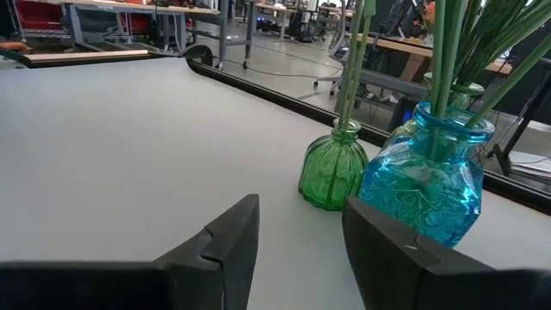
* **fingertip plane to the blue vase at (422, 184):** 0.052 metres.
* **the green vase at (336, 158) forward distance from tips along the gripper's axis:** 0.144 metres.
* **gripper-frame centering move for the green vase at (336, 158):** 0.044 metres right, 0.037 metres down.
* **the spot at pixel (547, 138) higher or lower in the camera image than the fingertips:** Higher.
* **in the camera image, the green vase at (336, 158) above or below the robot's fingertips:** Above.
